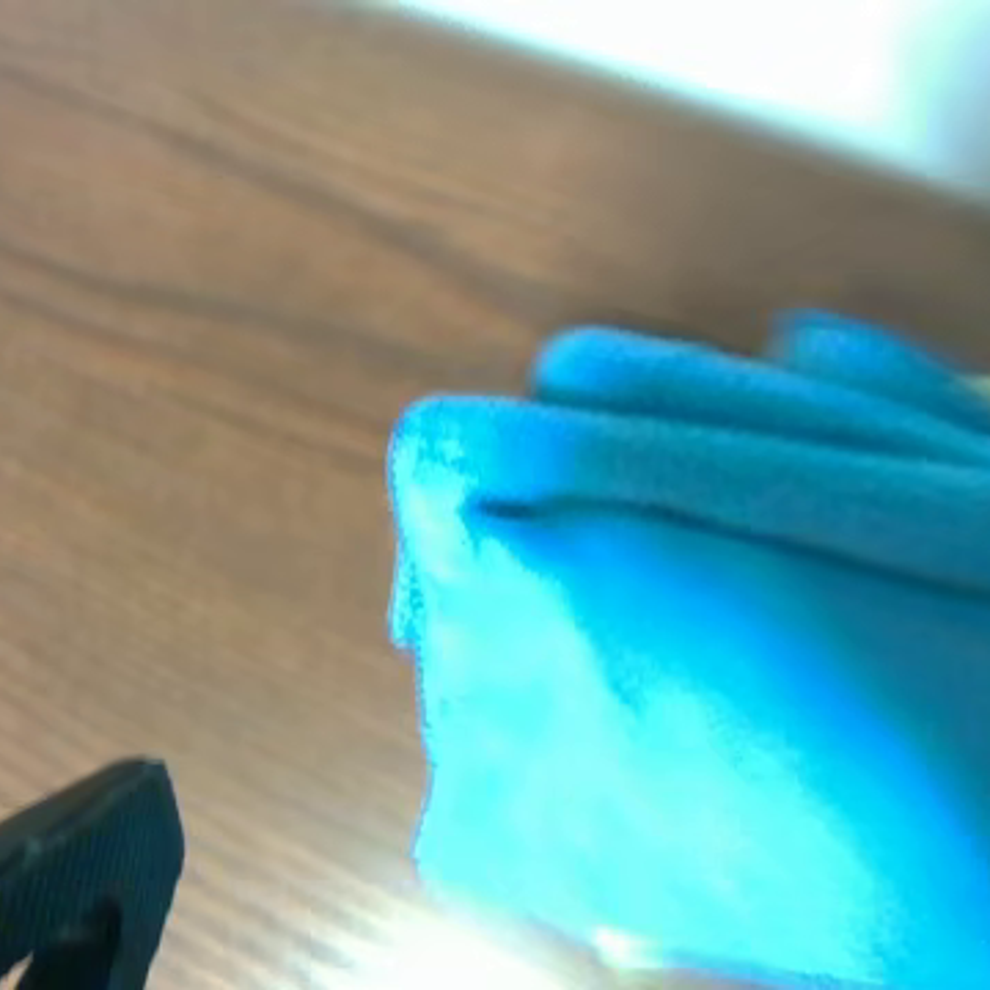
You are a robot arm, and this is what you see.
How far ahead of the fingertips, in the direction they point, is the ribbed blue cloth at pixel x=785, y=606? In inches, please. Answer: 3
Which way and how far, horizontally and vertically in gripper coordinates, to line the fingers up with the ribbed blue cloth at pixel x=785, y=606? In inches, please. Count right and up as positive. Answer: [2, -1]
